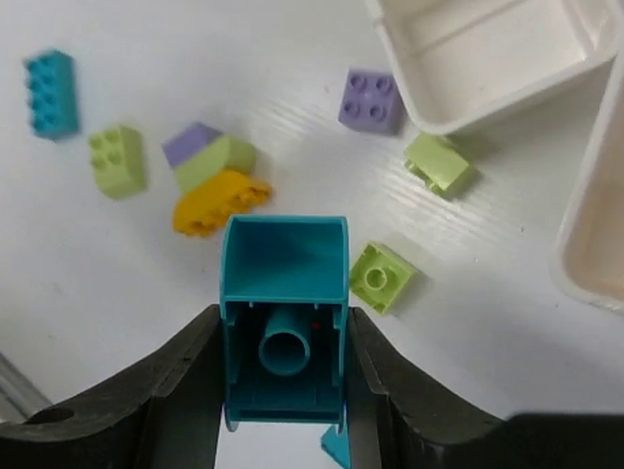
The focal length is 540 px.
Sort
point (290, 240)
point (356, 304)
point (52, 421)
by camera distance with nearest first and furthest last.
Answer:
point (52, 421) < point (290, 240) < point (356, 304)

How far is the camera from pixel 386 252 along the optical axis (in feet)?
1.003

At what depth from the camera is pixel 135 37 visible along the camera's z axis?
40.9 centimetres

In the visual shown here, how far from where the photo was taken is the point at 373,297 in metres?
0.309

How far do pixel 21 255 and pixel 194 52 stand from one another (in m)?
0.230

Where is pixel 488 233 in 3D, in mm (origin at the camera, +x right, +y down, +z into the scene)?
(99, 0, 303)

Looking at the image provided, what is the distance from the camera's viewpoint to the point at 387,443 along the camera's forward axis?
0.201ft

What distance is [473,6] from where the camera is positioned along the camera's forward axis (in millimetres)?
310

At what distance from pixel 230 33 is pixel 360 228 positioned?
16.7 centimetres

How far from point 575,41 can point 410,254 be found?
145 millimetres

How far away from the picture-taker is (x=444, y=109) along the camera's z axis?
1.033 ft

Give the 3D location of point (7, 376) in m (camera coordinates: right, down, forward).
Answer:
(-0.262, 0.122, 0.450)

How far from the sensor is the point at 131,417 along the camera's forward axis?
0.071 m

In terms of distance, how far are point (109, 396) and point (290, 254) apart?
6.9 centimetres

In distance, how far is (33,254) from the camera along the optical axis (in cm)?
44.4

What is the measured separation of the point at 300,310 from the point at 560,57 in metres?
0.236

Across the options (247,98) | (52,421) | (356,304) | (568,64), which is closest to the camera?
(52,421)

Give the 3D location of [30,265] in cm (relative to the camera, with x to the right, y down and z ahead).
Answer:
(-23.7, 2.6, 44.5)

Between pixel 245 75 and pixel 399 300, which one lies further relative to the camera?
pixel 245 75

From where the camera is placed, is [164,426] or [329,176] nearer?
[164,426]

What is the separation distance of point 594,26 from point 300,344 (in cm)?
24.7

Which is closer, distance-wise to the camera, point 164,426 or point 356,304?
point 164,426

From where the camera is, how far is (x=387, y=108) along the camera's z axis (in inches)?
12.15
